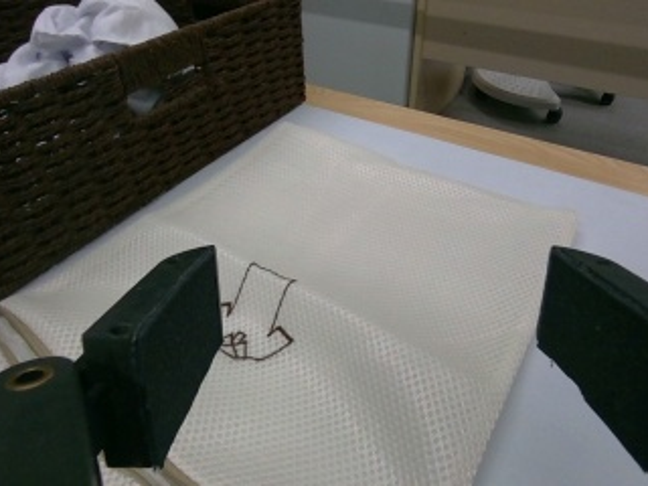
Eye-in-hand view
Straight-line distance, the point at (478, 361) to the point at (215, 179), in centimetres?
26.5
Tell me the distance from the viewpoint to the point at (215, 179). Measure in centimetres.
39.1
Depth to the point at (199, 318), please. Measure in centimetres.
8.8
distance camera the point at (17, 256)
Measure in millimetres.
296
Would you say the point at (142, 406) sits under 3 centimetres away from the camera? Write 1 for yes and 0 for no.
0
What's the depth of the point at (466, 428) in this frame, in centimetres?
20.7
